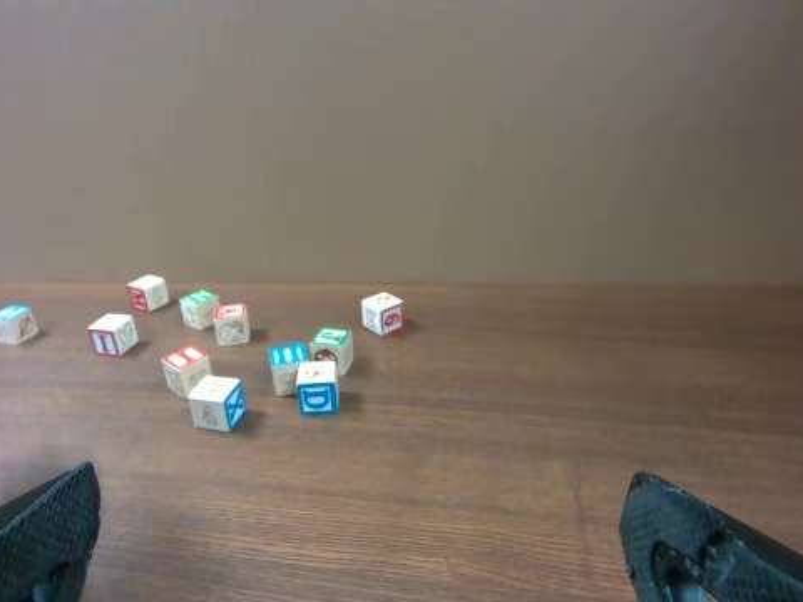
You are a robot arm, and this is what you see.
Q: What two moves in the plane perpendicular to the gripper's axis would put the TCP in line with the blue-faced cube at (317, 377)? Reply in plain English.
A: The in-plane displacement from the gripper axis to the blue-faced cube at (317, 377) amounts to 3.5 centimeters left and 15.2 centimeters down.
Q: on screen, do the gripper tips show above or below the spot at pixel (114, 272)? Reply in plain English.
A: The gripper tips appear below the spot at pixel (114, 272) in the photo.
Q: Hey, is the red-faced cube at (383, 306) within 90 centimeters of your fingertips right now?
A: Yep.
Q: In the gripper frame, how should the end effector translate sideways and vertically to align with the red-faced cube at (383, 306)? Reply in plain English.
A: Aligning the claw with the red-faced cube at (383, 306) in the gripper frame takes 1.8 centimeters right and 14.8 centimeters down.
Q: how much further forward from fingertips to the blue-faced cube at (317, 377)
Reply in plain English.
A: In the gripper's forward direction, the gap from the tips to the blue-faced cube at (317, 377) measures 27.6 centimeters.
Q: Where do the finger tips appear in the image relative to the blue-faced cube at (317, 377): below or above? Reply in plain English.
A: The finger tips appear below the blue-faced cube at (317, 377) in the image.
